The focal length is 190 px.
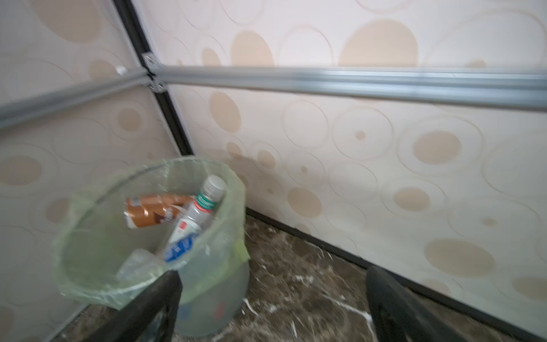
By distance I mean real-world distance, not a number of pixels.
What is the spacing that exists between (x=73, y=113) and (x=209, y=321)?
51.5 cm

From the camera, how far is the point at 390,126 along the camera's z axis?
1.045 ft

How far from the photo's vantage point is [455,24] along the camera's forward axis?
0.22 meters

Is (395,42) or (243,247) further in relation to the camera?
(243,247)

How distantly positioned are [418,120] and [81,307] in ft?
2.88

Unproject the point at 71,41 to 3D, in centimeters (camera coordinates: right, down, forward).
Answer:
(-42.5, -25.1, 40.3)

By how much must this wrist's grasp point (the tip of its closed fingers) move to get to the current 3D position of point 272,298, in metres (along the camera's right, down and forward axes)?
(0.000, 0.236, 0.357)

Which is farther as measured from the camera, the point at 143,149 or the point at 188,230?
the point at 143,149

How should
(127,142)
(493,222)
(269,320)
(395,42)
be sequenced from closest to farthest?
1. (395,42)
2. (493,222)
3. (269,320)
4. (127,142)

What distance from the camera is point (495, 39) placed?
0.21 meters

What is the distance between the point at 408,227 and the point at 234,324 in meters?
0.43

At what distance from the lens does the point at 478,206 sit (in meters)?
0.32

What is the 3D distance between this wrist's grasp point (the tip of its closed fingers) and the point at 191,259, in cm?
17.9

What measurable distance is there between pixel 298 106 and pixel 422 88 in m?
0.20

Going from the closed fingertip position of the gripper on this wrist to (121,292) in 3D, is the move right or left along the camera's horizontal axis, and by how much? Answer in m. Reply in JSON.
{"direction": "left", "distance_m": 0.173}

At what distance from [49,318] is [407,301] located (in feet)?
2.59

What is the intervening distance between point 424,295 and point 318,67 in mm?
515

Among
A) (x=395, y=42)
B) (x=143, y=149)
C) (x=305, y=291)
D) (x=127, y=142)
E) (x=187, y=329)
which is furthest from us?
(x=143, y=149)

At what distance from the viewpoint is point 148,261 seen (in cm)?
34.5

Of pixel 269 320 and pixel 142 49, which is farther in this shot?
pixel 142 49

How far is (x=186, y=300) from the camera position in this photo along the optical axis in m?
0.24

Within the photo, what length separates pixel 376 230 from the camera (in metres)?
0.46

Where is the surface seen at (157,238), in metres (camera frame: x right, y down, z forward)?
(-0.262, 0.148, 0.434)

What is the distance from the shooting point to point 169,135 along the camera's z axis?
634 mm

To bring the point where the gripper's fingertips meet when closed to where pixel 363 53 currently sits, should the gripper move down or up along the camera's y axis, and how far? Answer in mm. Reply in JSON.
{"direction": "up", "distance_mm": 208}

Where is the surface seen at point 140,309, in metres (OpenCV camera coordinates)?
(-0.048, 0.048, 0.070)

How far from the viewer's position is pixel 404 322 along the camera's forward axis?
69 mm
